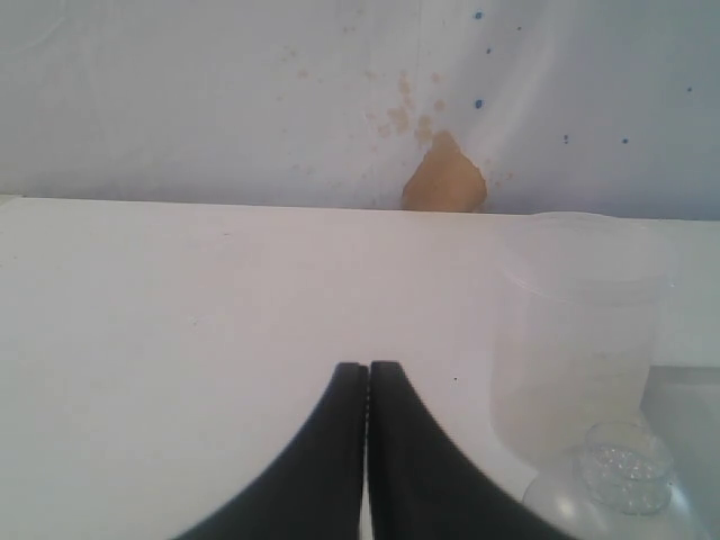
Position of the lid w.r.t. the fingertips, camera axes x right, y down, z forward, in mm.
127, 83, 156

